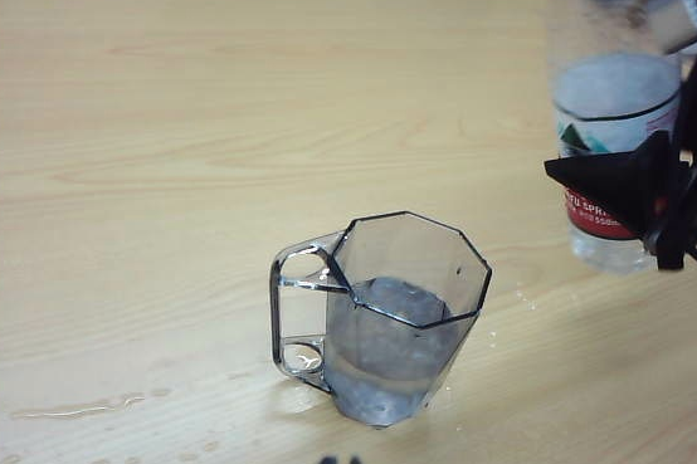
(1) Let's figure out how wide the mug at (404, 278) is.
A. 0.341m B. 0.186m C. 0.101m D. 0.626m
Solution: C
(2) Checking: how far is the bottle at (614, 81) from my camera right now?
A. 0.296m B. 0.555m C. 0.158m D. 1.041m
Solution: A
